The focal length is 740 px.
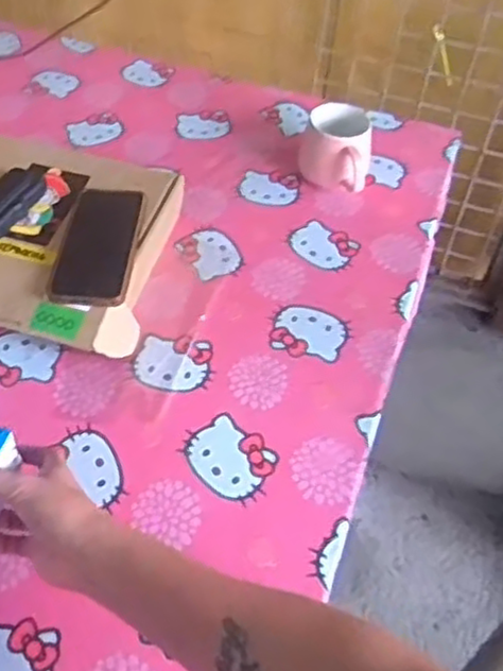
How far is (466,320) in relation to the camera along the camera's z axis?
4.808ft

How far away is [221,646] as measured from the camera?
1.570 ft

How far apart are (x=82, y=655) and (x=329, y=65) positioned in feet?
3.77

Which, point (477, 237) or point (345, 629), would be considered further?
point (477, 237)

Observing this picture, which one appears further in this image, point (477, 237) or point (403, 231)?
point (477, 237)

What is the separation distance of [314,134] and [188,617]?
655mm

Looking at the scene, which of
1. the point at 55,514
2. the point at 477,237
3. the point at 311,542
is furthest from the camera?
the point at 477,237

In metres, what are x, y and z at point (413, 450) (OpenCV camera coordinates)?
(0.369, 0.258, 1.800)

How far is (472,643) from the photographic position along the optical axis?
1.62m

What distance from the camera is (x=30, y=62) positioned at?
3.828ft

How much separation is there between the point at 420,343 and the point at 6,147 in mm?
968

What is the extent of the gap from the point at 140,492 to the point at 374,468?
4.050ft

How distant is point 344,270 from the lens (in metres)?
0.92

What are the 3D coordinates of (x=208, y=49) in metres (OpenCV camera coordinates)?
(-0.078, -0.525, 1.311)

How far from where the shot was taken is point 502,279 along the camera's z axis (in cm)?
138.2

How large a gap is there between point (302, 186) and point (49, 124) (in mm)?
399

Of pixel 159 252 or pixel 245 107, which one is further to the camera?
pixel 245 107

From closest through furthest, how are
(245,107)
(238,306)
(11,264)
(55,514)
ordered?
(55,514)
(11,264)
(238,306)
(245,107)

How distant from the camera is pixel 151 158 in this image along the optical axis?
104.4 centimetres

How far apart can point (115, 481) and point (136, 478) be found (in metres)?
0.02

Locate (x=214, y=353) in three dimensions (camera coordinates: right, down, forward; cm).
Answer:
(-4.1, 1.7, 81.0)

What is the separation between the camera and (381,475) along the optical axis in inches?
72.83

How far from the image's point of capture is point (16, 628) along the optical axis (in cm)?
62.0
